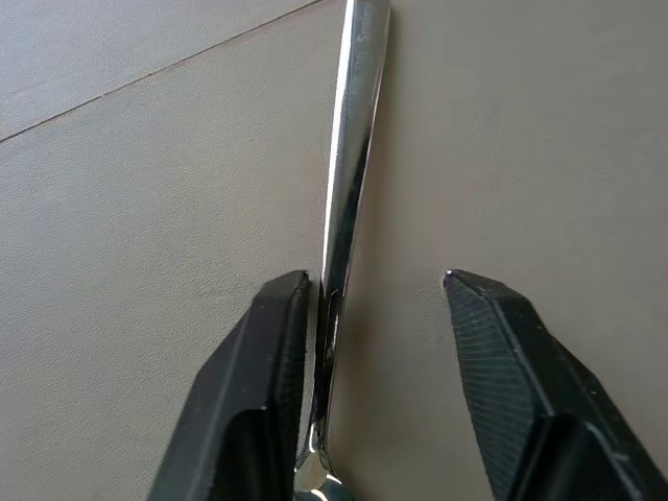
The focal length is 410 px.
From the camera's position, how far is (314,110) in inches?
4.32

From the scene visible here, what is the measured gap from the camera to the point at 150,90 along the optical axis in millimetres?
116

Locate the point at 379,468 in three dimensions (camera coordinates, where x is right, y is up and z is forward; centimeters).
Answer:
(1.0, -4.8, 9.0)

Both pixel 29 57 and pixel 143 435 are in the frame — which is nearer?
pixel 143 435

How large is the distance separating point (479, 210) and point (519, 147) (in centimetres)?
2.1

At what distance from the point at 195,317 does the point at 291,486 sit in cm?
4.7

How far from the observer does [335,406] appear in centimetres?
9.9

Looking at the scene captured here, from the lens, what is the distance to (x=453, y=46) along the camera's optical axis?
0.112m

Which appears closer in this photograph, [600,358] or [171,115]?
[600,358]

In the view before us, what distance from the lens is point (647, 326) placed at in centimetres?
9.6

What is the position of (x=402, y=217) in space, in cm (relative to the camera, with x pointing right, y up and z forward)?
(1.7, 0.8, 10.2)

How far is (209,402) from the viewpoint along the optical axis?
0.062 meters

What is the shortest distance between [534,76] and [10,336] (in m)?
0.152

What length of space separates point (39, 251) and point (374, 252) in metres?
0.087

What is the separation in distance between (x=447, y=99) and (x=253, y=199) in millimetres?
58

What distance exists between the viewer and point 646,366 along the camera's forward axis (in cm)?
9.3

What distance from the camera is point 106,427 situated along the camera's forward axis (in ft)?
0.313

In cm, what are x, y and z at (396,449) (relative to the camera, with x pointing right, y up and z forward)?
(1.3, -4.4, 9.0)

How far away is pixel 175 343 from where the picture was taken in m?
0.099

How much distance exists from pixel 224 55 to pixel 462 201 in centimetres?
7.8
